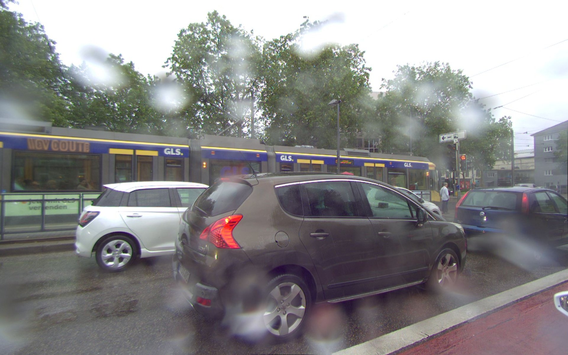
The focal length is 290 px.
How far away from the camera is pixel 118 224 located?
4.83 metres

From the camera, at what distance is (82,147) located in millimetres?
9574

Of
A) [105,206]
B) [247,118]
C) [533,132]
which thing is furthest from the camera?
[533,132]

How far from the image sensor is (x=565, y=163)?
59804mm

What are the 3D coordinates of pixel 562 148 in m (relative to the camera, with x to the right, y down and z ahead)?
(55.76, -6.10, 58.83)

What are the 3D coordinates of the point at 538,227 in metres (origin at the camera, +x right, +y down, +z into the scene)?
(4.92, 0.89, 5.67)

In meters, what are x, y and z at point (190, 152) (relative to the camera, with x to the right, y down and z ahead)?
(-3.75, -1.03, 11.39)

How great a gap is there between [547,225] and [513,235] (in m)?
0.84

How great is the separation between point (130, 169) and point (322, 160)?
8521 millimetres

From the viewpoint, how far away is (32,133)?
352 inches

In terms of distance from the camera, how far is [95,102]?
43829 millimetres

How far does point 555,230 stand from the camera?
20.2 ft

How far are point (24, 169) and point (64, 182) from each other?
104 centimetres

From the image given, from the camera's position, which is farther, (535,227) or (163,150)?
(163,150)

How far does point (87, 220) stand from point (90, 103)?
50563 mm

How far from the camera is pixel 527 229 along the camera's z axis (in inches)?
225

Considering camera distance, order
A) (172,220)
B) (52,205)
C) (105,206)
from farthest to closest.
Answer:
(52,205), (172,220), (105,206)

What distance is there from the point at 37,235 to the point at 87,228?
3284mm

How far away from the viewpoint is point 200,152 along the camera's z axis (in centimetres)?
1153

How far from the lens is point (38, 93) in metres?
26.0

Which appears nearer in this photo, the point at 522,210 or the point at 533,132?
the point at 522,210

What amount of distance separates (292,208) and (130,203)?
3664mm

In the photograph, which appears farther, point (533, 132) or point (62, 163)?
point (533, 132)
